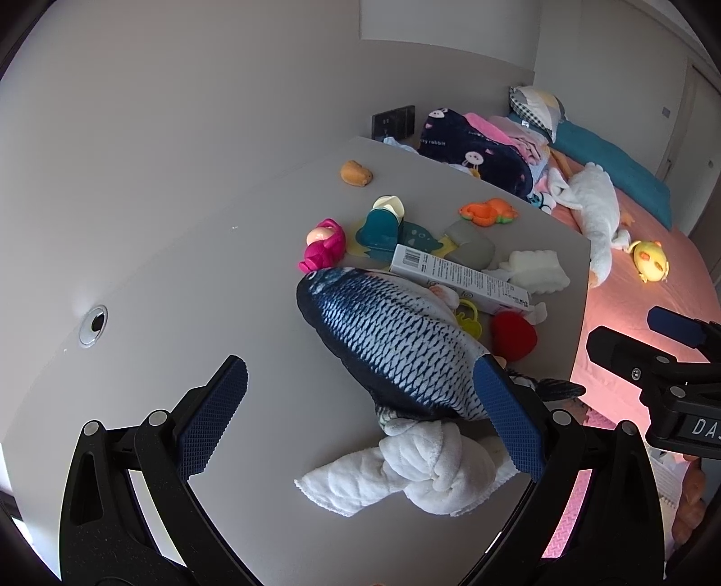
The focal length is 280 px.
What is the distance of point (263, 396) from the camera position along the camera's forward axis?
0.670 feet

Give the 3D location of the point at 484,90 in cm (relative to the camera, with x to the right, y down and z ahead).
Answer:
(54.0, -87.1, 91.3)

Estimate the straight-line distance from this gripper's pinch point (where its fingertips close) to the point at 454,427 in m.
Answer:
0.075

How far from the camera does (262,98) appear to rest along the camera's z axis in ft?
1.059

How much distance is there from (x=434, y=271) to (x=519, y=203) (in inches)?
10.56

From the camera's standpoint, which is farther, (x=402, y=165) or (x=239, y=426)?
(x=402, y=165)

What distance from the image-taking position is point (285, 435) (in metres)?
0.185

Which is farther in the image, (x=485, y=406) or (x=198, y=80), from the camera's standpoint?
(x=198, y=80)

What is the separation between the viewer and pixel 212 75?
0.242 meters

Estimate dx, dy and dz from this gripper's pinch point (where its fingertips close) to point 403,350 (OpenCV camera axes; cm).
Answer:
(2.6, 0.5, 3.8)

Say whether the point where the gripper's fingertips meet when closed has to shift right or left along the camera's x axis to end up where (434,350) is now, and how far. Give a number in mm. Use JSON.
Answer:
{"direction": "right", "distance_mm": 45}

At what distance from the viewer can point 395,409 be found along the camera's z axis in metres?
0.165

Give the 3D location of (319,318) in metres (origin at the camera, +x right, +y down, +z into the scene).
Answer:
(-0.033, 0.025, 0.216)

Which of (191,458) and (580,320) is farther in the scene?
(580,320)

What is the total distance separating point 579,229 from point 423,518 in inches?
42.33

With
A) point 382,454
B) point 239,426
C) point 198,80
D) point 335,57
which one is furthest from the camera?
point 335,57

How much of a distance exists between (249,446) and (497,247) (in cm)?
33.7

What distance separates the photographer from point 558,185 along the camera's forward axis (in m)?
0.817

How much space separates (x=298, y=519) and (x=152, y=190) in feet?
1.283

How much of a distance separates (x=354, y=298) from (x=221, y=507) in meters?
0.199

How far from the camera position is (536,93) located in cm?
121.7

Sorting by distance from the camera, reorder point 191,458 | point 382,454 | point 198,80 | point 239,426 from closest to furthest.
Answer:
1. point 191,458
2. point 382,454
3. point 239,426
4. point 198,80

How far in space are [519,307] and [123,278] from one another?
1.575 feet

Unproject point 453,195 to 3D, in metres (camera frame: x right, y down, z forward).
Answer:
(0.136, -0.137, 0.383)

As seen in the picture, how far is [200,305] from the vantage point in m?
0.258

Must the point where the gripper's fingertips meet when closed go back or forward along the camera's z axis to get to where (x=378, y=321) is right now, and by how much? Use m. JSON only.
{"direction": "forward", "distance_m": 0.053}

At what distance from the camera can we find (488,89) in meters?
0.946
